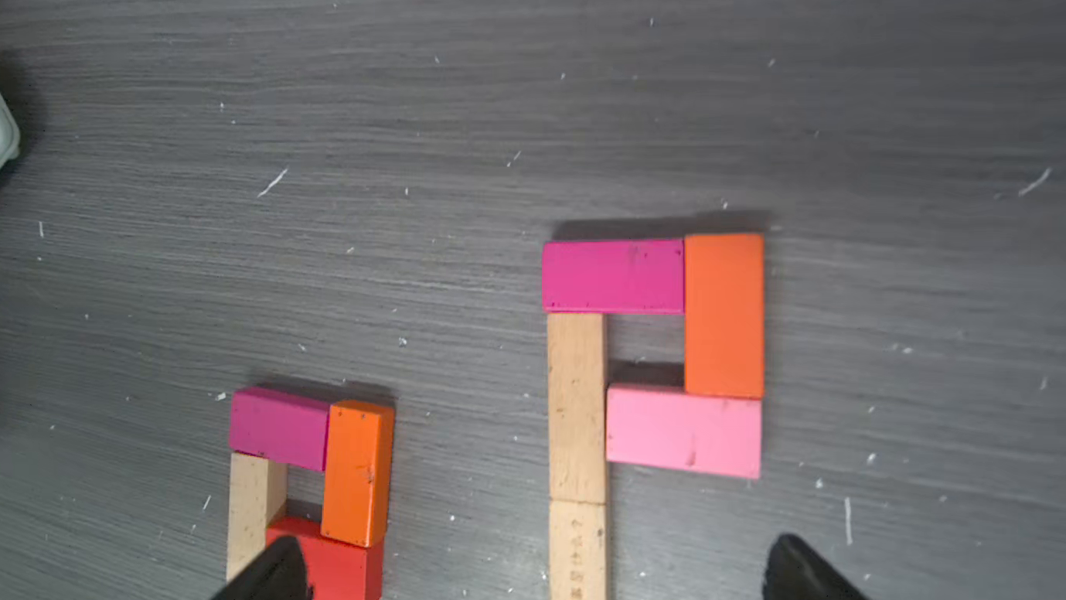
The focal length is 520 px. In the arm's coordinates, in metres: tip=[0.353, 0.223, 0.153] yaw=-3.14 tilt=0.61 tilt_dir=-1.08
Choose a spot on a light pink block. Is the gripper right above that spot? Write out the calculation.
Light pink block: at (668, 427)
Going straight down, the gripper lands at: (644, 417)
Gap right in the image ≈ 0.010 m
Gap up in the image ≈ -0.004 m
Image right, in the arm's axes = (cos(yaw), sin(yaw)) = (cos(-3.14), sin(-3.14)) = (-1.000, -0.002)
Image up, in the arm's axes = (-sin(yaw), cos(yaw)) = (0.002, -1.000)
Move = gap right × image right + gap up × image up = 0.010 × (-1.000, -0.002) + (-0.004) × (0.002, -1.000) = (-0.010, 0.004) m
New position = tip + move = (0.353, 0.223) + (-0.010, 0.004) = (0.343, 0.227) m
Length of the move = √((-0.010)² + 0.004²) = 0.011 m
Lined up (within 0.02 m)? 0.011 < 0.02, so yes
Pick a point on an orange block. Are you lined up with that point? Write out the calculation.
Orange block: at (724, 260)
Going straight down, the gripper lands at: (644, 417)
Gap right in the image ≈ 0.032 m
Gap up in the image ≈ 0.059 m
Image right, in the arm's axes = (cos(yaw), sin(yaw)) = (cos(-3.14), sin(-3.14)) = (-1.000, -0.002)
Image up, in the arm's axes = (-sin(yaw), cos(yaw)) = (0.002, -1.000)
Move = gap right × image right + gap up × image up = 0.032 × (-1.000, -0.002) + 0.059 × (0.002, -1.000) = (-0.032, -0.059) m
New position = tip + move = (0.353, 0.223) + (-0.032, -0.059) = (0.321, 0.164) m
Length of the move = √((-0.032)² + (-0.059)²) = 0.067 m
Lined up (within 0.02 m)? 0.067 ≥ 0.02, so no
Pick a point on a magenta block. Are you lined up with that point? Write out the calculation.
Magenta block: at (276, 431)
Going straight down, the gripper lands at: (644, 417)
Gap right in the image ≈ -0.182 m
Gap up in the image ≈ -0.019 m
Image right, in the arm's axes = (cos(yaw), sin(yaw)) = (cos(-3.14), sin(-3.14)) = (-1.000, -0.002)
Image up, in the arm's axes = (-sin(yaw), cos(yaw)) = (0.002, -1.000)
Move = gap right × image right + gap up × image up = -0.182 × (-1.000, -0.002) + (-0.019) × (0.002, -1.000) = (0.182, 0.019) m
New position = tip + move = (0.353, 0.223) + (0.182, 0.019) = (0.535, 0.242) m
Length of the move = √(0.182² + 0.019²) = 0.183 m
Lined up (within 0.02 m)? 0.183 ≥ 0.02, so no
